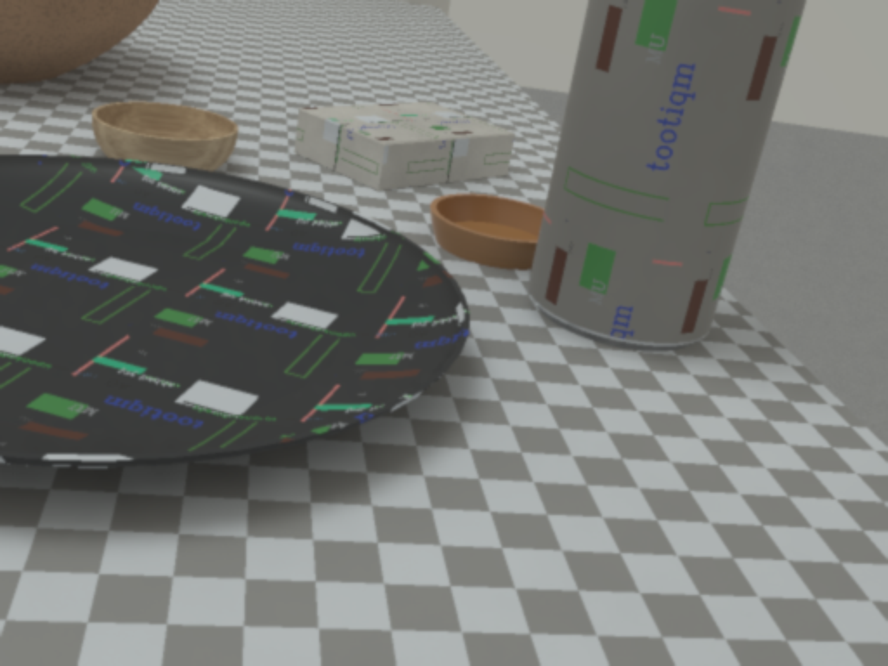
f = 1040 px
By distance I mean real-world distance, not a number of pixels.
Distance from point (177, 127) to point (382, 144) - 9.6 centimeters
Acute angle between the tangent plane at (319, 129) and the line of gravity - 1 deg
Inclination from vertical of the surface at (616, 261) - 0 deg
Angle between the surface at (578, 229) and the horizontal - 90 deg
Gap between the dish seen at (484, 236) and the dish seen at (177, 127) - 9.2 centimeters
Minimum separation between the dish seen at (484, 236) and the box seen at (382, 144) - 4.3 centimeters
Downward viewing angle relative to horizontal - 24 deg
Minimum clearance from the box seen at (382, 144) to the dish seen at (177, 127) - 4.0 centimeters
